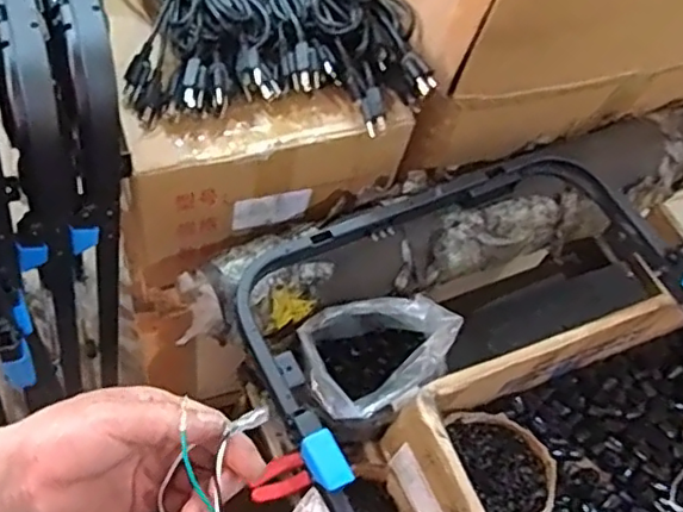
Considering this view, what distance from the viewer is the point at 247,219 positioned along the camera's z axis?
897 mm

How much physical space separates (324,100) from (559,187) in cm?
31.1

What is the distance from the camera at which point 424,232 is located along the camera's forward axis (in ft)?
2.825

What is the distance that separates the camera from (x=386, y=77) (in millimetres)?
835

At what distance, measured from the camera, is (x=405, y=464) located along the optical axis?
2.768 feet

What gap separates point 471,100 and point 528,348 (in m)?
0.296

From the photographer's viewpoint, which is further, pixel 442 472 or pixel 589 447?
pixel 589 447

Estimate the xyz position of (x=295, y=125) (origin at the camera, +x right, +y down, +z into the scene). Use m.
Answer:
(-0.059, -0.152, 0.842)

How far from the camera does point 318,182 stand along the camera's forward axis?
2.909 ft

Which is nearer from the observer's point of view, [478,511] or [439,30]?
[478,511]

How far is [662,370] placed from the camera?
1.001m

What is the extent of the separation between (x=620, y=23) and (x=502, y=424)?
46.6cm

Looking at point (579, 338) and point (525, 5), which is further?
point (579, 338)

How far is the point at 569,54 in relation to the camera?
852mm

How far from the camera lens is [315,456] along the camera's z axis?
24.52 inches

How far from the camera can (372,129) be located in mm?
832

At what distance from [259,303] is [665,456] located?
569mm

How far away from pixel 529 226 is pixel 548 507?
33.5 centimetres

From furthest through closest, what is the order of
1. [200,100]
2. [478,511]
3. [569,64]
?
[569,64] > [200,100] > [478,511]

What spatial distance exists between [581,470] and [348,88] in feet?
1.843

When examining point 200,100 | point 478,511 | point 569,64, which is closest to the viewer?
point 478,511

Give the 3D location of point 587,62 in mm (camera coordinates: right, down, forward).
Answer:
(275, -218, 878)

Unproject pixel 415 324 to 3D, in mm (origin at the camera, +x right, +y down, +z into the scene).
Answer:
(85, 84, 847)
